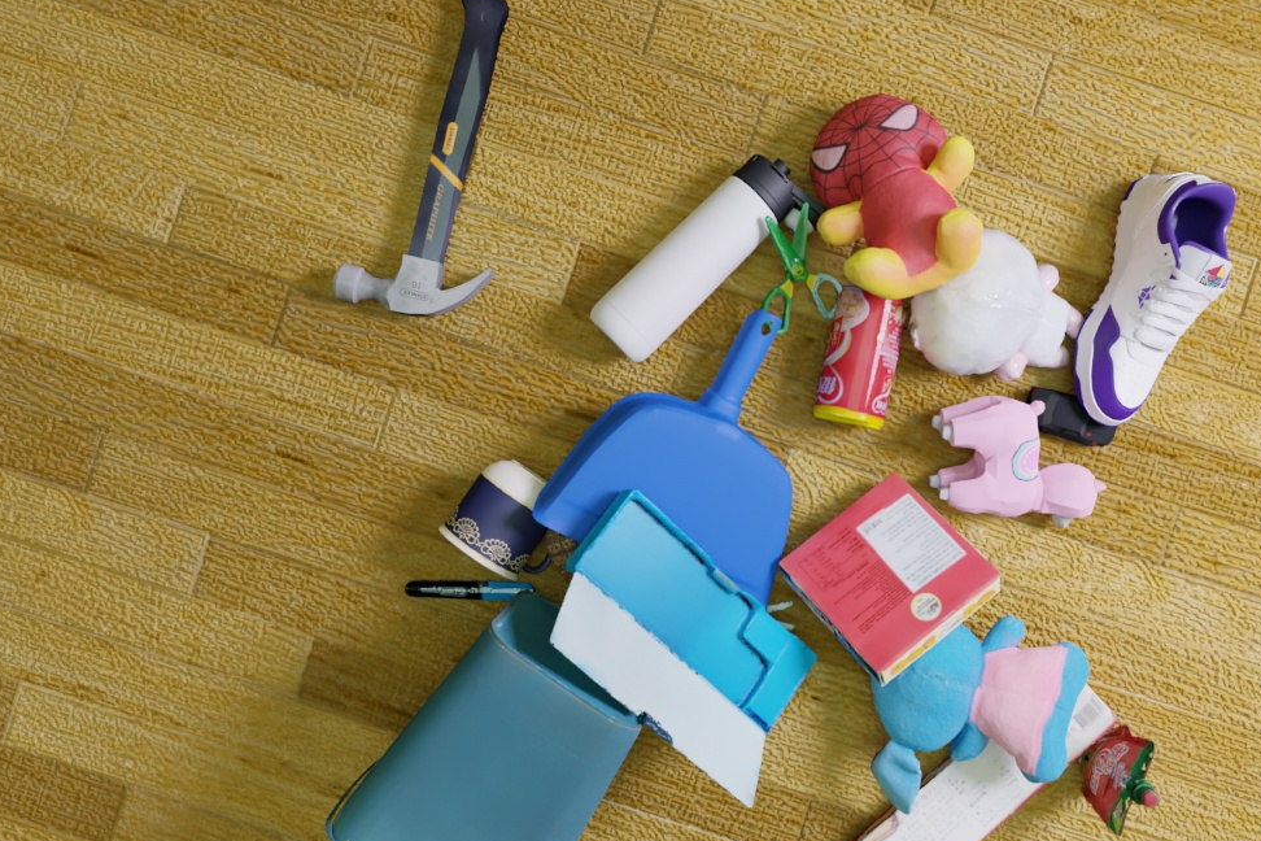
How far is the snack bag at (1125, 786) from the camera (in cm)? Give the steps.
Edges: (1117, 723), (1117, 835)
True size across the line of sight ≈ 10.1 cm
Apparent size = 835 - 723 = 112 px
Focal length ≈ 1190 px
Distance from the camera = focal length · true size / apparent size = 1190 · 10.1 / 112 = 107.3 cm
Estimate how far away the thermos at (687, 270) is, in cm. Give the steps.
Edges: (611, 341), (787, 167)
True size across the line of sight ≈ 23.1 cm
Apparent size = √((787 - 611)² + (341 - 167)²) = 247 px
Distance from the camera = focal length · true size / apparent size = 1190 · 23.1 / 247 = 111.3 cm
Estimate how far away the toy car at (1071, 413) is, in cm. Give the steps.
Edges: (1026, 401), (1116, 428)
True size across the line of sight ≈ 8.9 cm
Apparent size = √((1116 - 1026)² + (428 - 401)²) = 94 px
Distance from the camera = focal length · true size / apparent size = 1190 · 8.9 / 94 = 112.7 cm
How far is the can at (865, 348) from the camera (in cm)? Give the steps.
Edges: (875, 295), (846, 424)
True size across the line of sight ≈ 12.2 cm
Apparent size = √((875 - 846)² + (424 - 295)²) = 132 px
Distance from the camera = focal length · true size / apparent size = 1190 · 12.2 / 132 = 110.0 cm
